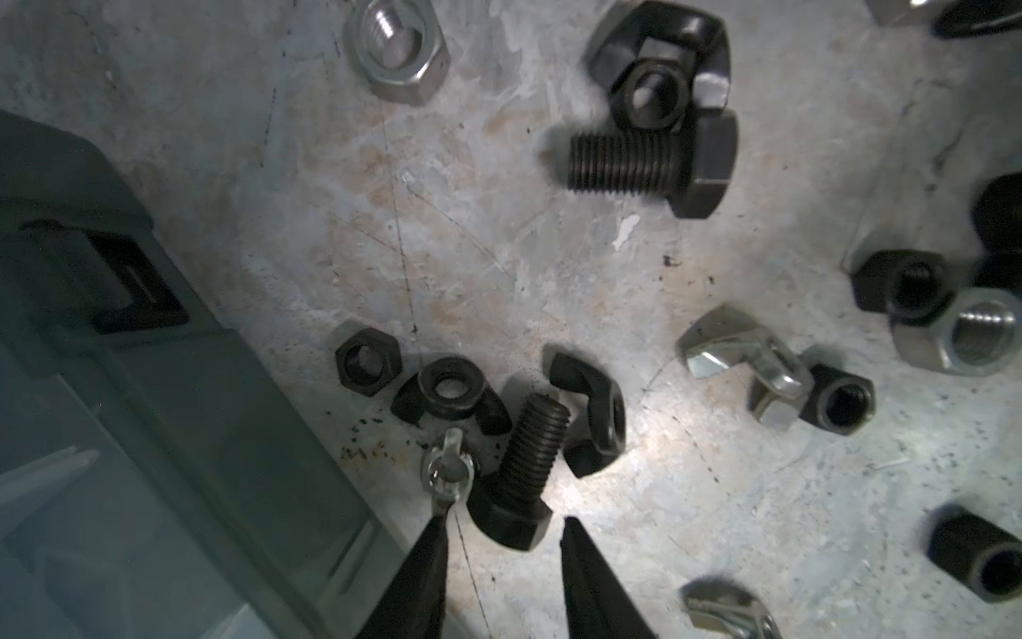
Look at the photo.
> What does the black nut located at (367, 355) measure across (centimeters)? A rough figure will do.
Roughly 2 centimeters
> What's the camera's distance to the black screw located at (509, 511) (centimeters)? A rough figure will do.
Roughly 10 centimeters
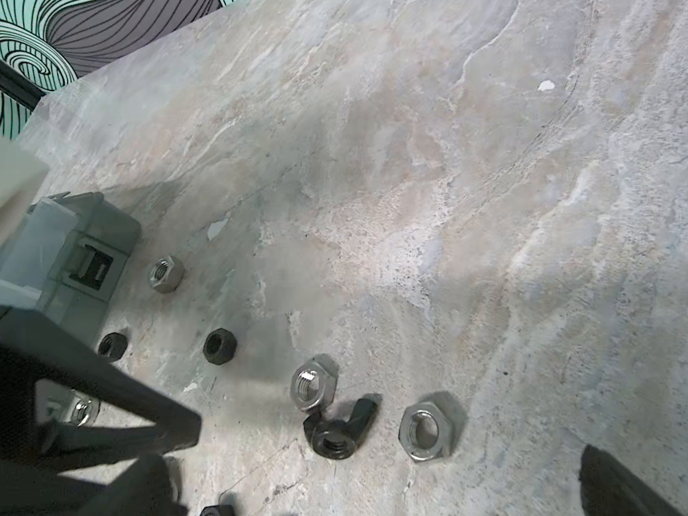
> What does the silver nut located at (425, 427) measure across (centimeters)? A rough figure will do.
Roughly 2 centimeters
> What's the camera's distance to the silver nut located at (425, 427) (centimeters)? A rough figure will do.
Roughly 18 centimeters
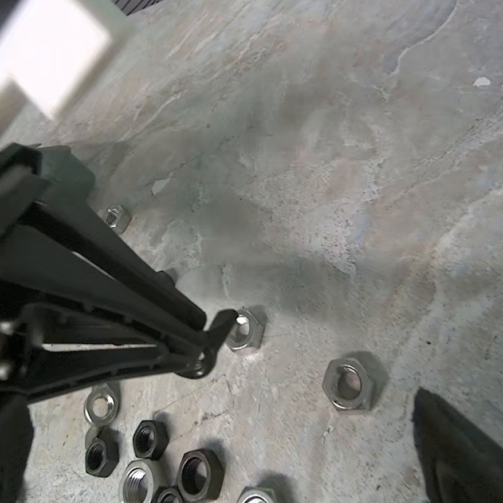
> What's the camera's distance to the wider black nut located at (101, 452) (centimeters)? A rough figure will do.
Roughly 24 centimeters
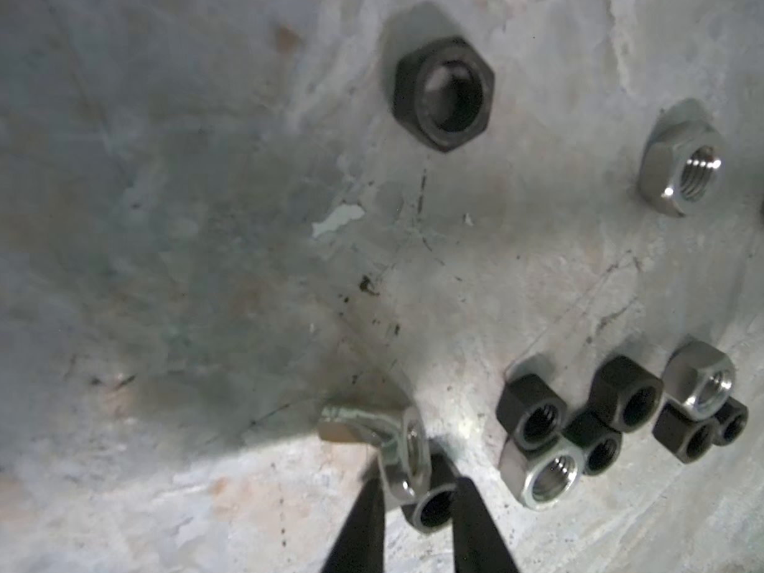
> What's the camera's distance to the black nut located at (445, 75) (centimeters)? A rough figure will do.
Roughly 9 centimeters
